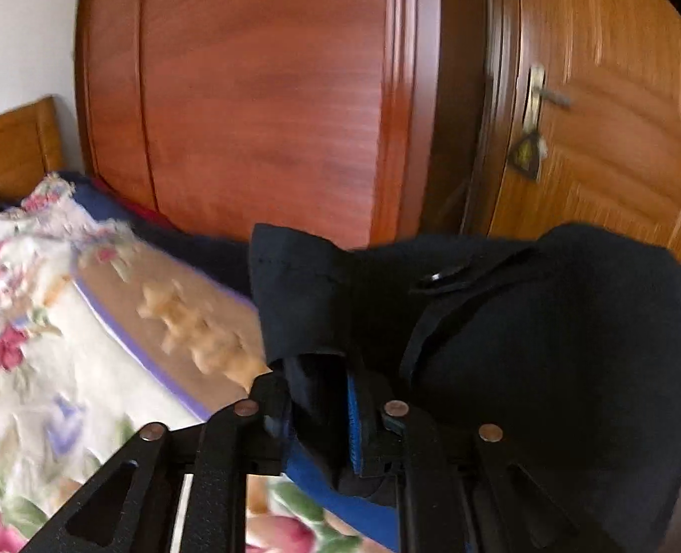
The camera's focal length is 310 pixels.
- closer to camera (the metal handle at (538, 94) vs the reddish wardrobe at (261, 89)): The reddish wardrobe
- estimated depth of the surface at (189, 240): 23.4 in
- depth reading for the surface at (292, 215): 22.0 in
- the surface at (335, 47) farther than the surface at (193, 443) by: 11.9 in
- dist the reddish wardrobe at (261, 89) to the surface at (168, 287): 14.8 in
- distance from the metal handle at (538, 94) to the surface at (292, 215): 29.9 in
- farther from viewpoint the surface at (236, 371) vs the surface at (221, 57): The surface at (221, 57)
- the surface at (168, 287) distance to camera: 17.1 in
